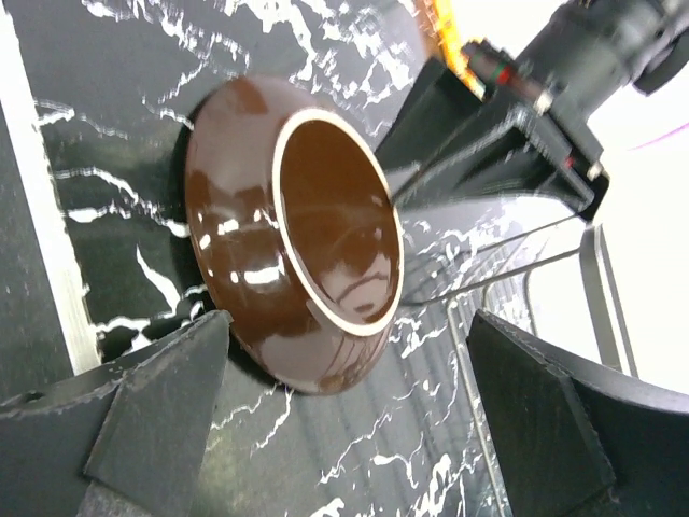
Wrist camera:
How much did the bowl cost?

I can't tell the bowl's price from the photo.

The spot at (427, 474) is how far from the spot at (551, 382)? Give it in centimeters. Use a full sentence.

From the spot at (551, 382) to the spot at (427, 474) it is 20.9 centimeters.

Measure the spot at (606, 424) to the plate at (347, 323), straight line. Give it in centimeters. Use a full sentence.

The actual distance between the spot at (606, 424) and the plate at (347, 323) is close to 11.5 centimeters.

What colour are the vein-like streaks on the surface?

White

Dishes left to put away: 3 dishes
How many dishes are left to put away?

3 dishes

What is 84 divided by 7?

12

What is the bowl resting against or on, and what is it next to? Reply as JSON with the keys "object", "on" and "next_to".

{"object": "bowl", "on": "marble-patterned surface", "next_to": "wire rack"}

